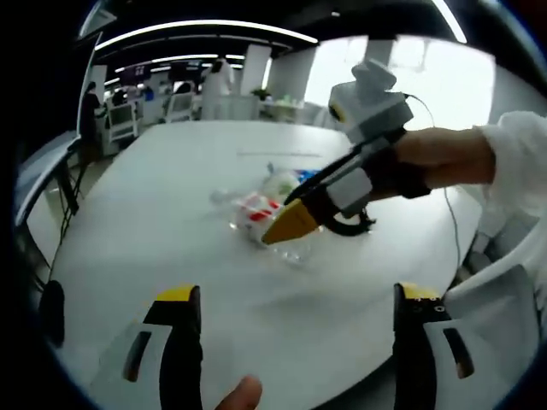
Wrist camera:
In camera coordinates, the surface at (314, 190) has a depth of 5.5 inches.
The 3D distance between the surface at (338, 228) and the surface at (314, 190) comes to 7.1 inches.
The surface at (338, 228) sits 11.9 inches from the camera.
